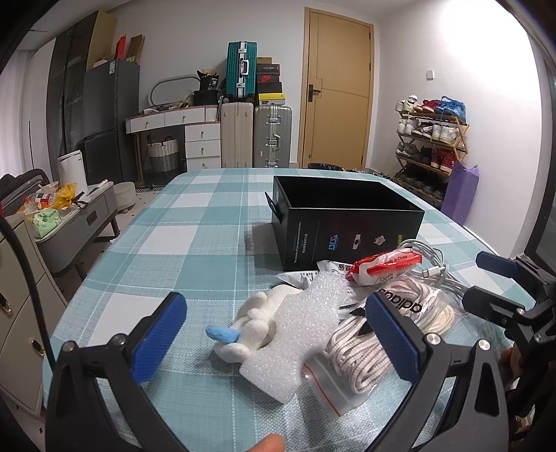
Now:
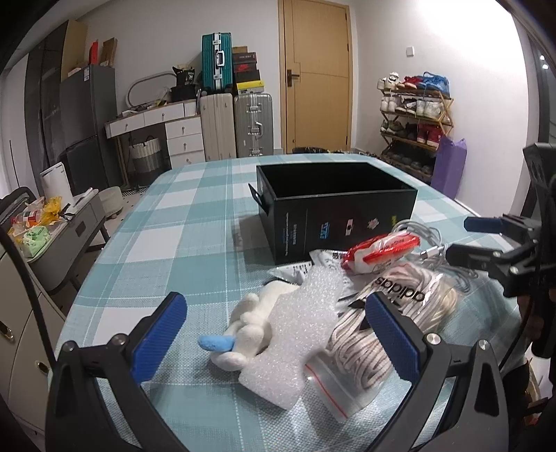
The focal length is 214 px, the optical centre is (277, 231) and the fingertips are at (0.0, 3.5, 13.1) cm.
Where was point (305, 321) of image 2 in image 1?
[309, 320]
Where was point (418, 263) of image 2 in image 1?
[419, 279]
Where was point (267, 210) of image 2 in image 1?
[281, 218]
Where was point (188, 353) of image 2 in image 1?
[192, 344]
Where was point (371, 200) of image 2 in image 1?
[380, 218]
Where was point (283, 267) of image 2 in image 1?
[291, 273]
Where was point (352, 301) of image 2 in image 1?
[353, 309]
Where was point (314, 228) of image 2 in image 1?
[324, 239]
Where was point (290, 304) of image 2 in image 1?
[296, 304]
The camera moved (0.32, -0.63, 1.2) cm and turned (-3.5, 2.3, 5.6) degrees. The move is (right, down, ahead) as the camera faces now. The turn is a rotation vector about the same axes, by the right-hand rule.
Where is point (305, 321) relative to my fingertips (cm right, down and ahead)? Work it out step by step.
In image 1: (309, 320)
Lens distortion: small
With the camera's turn undone = (309, 320) rotated by (3.5, -2.3, -5.6) degrees = (307, 302)
Parallax in y = 302 − 321 = -19 px
Pixels from centre = 302 − 231 = 71 px
Depth = (focal length × move down − pixels from centre × move ahead) ÷ parallax = (214 × (-0.63) − 71 × 1.2) ÷ (-19) = (-134.82 − 85.2) ÷ (-19) = -220.02 ÷ (-19) = 11.6 cm
Right of the camera ≈ 1.7 cm
Down from the camera ≈ 5.2 cm
From the fingertips = (right, down, depth) − fingertips = (1.7, 5.2, 11.6) − (0.0, 3.5, 13.1) = (1.7, 1.7, -1.5) cm
Would closing now pinch that exact spot? maybe
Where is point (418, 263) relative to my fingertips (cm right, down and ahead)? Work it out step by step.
In image 1: (419, 279)
Lens distortion: too large to triangulate
Depth ≈ 17.1 cm
Right of the camera ≈ 13.6 cm
Down from the camera ≈ 3.0 cm
From the fingertips = (right, down, depth) − fingertips = (13.6, 3.0, 17.1) − (0.0, 3.5, 13.1) = (13.6, -0.5, 4.0) cm
Would closing now pinch that exact spot? no
